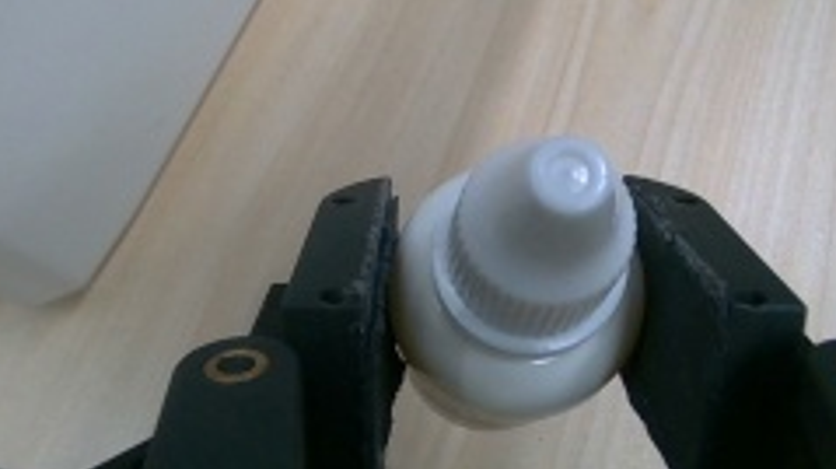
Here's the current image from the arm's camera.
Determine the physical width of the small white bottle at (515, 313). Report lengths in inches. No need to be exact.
1 inch
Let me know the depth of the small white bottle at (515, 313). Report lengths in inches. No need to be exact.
3 inches
